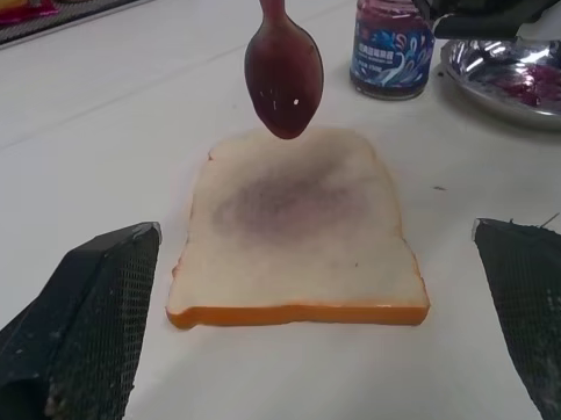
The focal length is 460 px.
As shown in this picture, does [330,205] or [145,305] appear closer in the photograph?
[145,305]

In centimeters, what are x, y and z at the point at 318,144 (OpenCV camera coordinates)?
(2.2, -3.8, 26.7)

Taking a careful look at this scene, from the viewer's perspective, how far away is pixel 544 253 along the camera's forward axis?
78 mm

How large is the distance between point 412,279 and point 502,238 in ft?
0.35

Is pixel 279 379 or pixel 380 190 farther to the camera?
pixel 380 190

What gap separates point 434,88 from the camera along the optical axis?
0.34 metres

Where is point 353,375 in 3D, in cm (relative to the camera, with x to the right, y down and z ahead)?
(2.8, 6.3, 17.7)

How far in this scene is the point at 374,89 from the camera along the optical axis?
332 millimetres

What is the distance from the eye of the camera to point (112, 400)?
7.4 cm

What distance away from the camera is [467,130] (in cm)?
30.0

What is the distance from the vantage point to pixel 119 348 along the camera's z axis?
0.08 m

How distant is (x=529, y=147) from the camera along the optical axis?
0.939 ft

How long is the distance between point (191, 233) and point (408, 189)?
123mm

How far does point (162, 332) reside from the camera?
0.628 ft

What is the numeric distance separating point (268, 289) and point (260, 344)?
0.02 metres

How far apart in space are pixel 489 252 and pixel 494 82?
0.953 ft

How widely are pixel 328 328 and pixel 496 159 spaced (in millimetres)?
162

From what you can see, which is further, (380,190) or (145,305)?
(380,190)

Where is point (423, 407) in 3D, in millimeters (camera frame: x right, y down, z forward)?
(51, 71, 166)

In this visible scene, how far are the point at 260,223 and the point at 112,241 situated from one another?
139 millimetres

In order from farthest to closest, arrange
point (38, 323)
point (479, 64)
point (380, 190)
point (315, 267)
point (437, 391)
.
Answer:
point (479, 64) > point (380, 190) > point (315, 267) > point (437, 391) > point (38, 323)

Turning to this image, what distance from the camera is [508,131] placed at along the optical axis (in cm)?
30.0

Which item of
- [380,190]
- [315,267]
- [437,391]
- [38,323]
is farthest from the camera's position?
[380,190]
